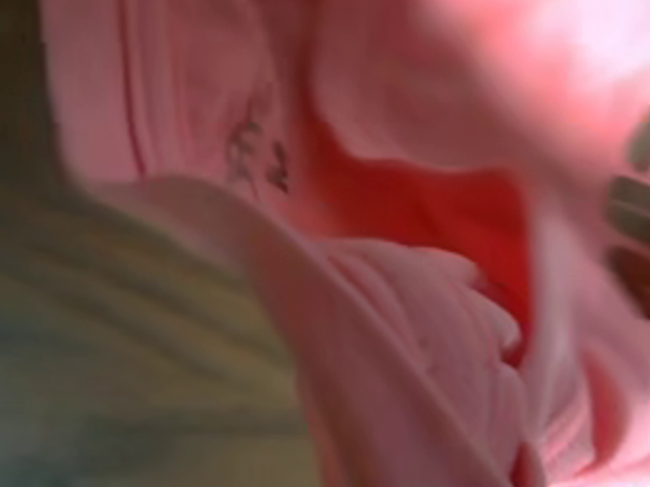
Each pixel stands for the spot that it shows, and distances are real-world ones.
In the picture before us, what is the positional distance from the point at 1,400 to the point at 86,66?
67 millimetres

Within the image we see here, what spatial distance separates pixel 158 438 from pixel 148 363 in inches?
0.76

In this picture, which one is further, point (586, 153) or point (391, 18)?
point (586, 153)

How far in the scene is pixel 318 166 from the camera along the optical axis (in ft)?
0.60

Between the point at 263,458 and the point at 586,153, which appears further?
the point at 586,153

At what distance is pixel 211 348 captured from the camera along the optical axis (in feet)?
0.61

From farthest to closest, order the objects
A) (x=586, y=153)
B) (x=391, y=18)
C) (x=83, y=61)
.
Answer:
(x=586, y=153) > (x=391, y=18) > (x=83, y=61)

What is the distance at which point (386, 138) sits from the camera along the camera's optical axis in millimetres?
191

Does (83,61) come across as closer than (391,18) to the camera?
Yes

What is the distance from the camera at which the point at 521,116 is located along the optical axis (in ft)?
0.70

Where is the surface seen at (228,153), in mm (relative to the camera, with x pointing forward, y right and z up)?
(171, -19, 19)

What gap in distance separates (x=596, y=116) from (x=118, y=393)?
14.7cm

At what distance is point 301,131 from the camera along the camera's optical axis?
180 mm

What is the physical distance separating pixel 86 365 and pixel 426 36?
0.346 feet

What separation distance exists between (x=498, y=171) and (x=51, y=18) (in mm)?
113

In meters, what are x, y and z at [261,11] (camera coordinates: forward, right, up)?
(0.170, -0.013, 0.048)

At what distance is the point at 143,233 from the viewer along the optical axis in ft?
0.56

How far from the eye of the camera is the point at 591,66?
0.22 m

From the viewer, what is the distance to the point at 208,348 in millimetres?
186

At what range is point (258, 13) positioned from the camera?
0.557 ft

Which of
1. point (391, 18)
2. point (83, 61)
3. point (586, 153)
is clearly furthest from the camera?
point (586, 153)

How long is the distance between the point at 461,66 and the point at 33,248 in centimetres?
10.6

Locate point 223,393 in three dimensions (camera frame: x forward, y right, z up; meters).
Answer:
(0.192, -0.023, -0.035)
